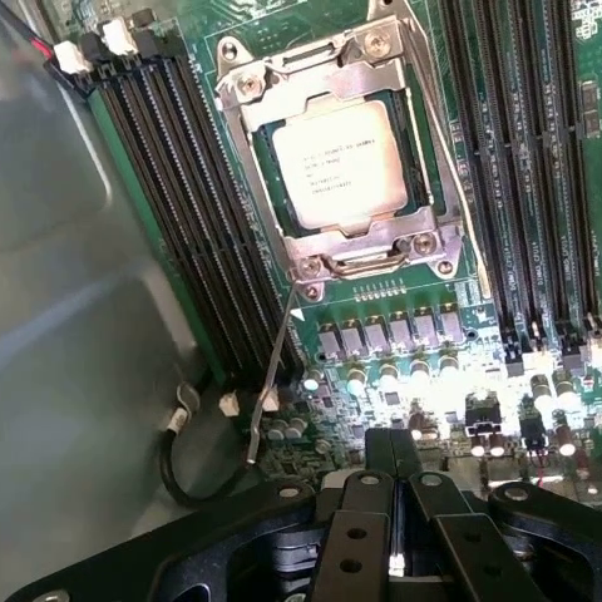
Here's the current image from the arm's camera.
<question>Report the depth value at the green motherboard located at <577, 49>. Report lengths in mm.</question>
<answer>155 mm</answer>
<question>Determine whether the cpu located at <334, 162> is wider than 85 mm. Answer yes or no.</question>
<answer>no</answer>
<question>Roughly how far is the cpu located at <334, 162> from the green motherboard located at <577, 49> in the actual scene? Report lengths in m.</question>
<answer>0.086 m</answer>
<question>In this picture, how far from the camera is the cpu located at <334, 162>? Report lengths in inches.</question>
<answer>7.0 in</answer>
